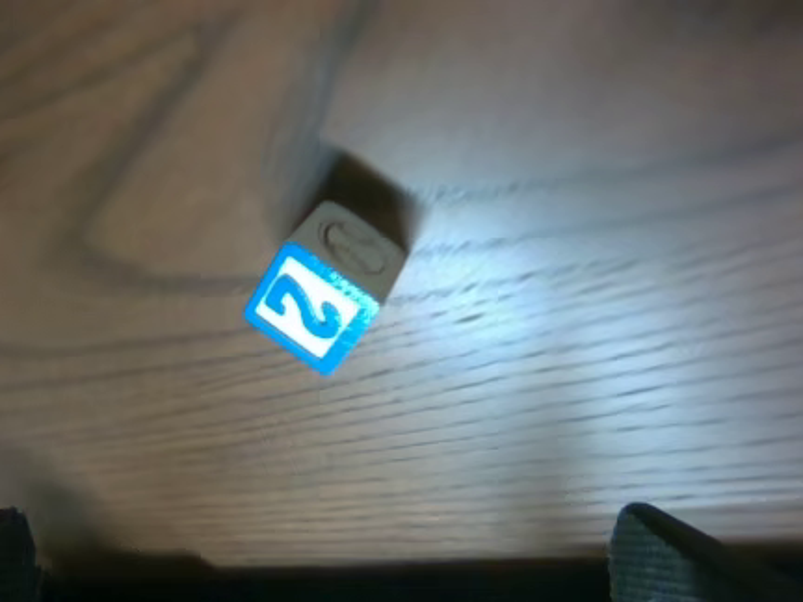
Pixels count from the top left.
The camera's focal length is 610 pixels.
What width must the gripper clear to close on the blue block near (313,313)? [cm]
2.9 cm
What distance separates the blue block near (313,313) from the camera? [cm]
15.6 cm
